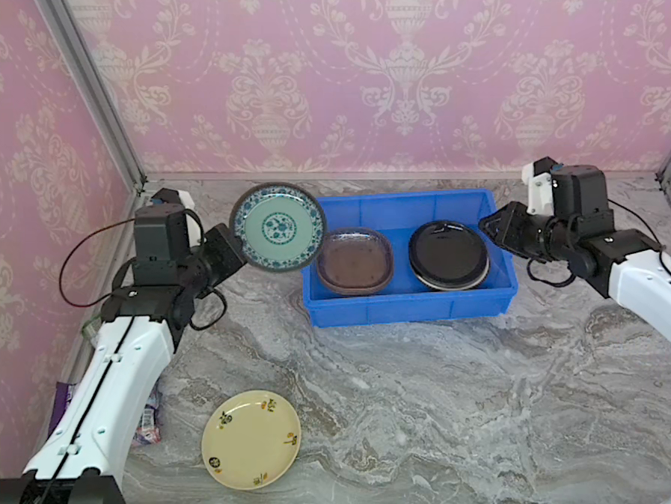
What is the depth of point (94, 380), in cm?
49.9
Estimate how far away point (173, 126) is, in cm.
117.6
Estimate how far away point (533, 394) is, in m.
0.921
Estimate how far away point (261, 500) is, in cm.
81.8
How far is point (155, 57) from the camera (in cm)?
104.8
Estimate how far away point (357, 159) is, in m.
1.247
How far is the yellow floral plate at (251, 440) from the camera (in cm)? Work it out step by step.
True span ≈ 15.3 cm
Endpoints: (251, 389), (251, 492)
Span in pixels = 492 − 389 = 103 px
Focal length ≈ 560 px
Distance from the camera = focal length × true span ÷ span in pixels = 560 × 15.3 ÷ 103 = 83.2 cm
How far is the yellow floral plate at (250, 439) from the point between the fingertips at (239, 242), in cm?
30.9
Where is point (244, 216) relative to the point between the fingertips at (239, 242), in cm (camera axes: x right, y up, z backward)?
0.2, 4.1, -2.1
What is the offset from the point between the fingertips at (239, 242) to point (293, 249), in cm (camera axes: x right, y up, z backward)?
8.0, -1.2, -1.5
